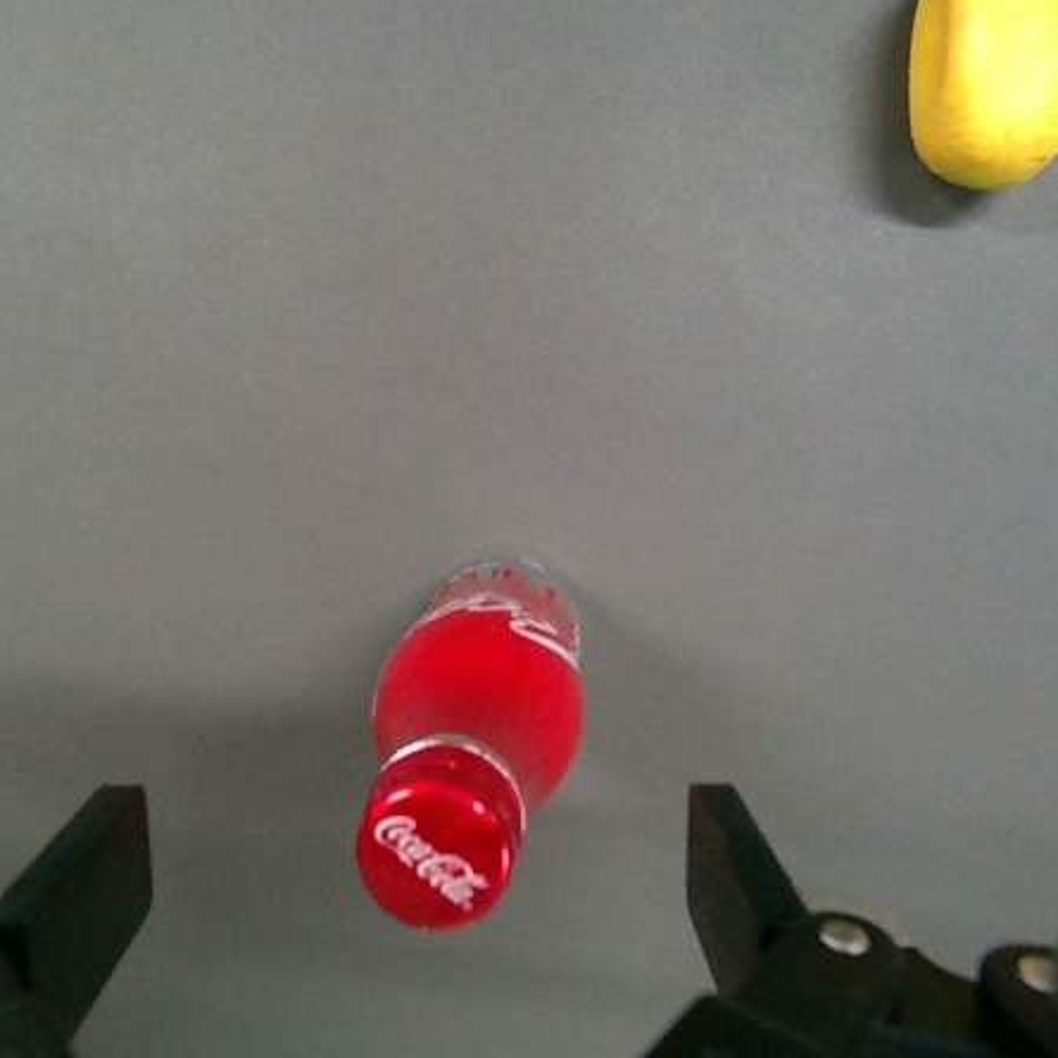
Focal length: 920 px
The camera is 13.0 in above the table.
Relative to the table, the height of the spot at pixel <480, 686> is 5.6 in.
